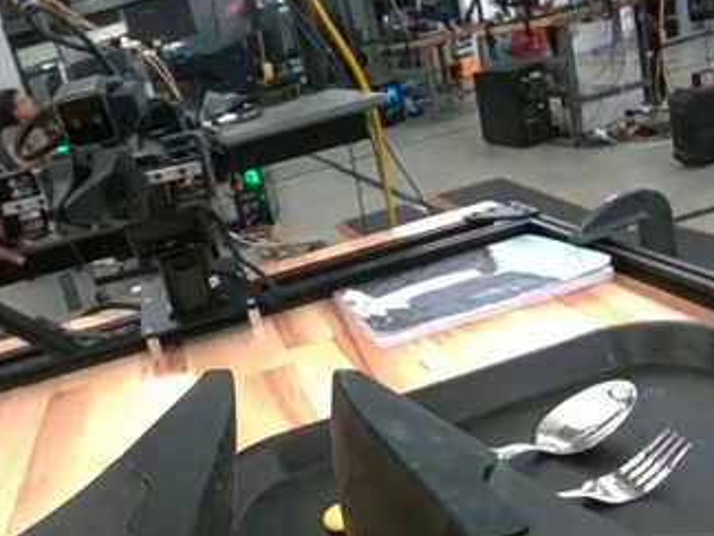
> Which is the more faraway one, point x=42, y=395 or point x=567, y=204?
point x=567, y=204
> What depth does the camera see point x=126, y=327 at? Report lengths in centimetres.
roughly 74.3 centimetres
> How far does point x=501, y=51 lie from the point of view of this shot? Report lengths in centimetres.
roughly 497.3 centimetres
